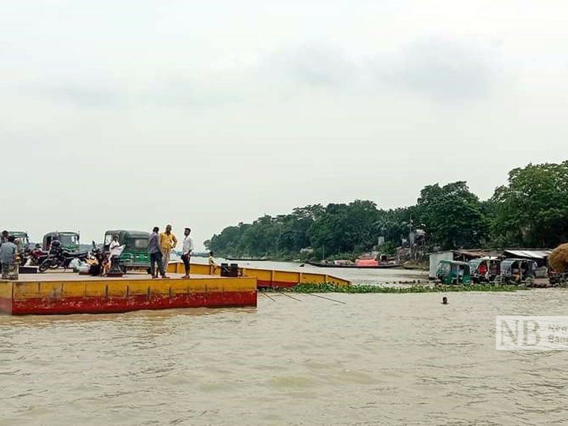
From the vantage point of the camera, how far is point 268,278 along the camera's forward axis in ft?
93.9

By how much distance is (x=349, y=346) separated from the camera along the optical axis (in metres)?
12.7

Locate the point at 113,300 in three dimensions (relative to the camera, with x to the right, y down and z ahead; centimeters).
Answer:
(-455, 234, 1646)

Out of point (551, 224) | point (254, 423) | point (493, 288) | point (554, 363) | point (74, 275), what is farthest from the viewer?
point (551, 224)

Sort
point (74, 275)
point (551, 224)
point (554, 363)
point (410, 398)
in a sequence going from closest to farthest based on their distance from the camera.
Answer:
point (410, 398), point (554, 363), point (74, 275), point (551, 224)

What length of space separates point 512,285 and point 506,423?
3049 centimetres

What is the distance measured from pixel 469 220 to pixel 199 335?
6735 cm

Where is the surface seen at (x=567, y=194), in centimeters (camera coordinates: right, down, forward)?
(2571, -168, 5698)

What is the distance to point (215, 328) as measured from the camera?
14485 mm

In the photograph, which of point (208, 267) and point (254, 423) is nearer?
point (254, 423)

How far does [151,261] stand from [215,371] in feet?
29.6

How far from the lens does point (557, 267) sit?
3800 cm

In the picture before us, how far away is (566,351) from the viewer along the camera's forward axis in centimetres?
1253

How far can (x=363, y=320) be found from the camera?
57.5 feet

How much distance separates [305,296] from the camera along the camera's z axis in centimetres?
2574

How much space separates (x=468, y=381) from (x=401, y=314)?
9.96 metres

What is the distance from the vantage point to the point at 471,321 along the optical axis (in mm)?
17935

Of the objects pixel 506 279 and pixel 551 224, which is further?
pixel 551 224

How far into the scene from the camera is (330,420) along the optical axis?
24.1 ft

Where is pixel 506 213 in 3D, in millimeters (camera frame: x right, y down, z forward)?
(21590, 36, 60772)

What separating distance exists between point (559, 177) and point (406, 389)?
55.5m

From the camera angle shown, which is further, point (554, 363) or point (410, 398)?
point (554, 363)

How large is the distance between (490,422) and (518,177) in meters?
57.2
